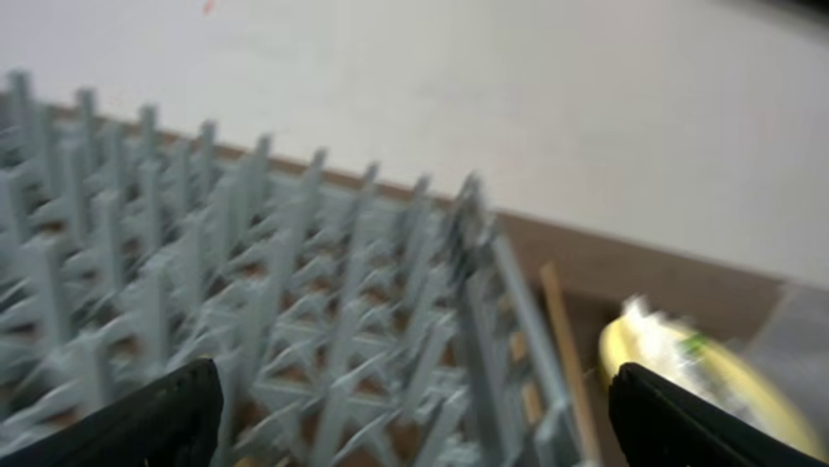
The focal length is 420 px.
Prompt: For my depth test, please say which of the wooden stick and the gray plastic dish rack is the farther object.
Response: wooden stick

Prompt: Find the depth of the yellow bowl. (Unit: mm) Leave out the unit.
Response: 374

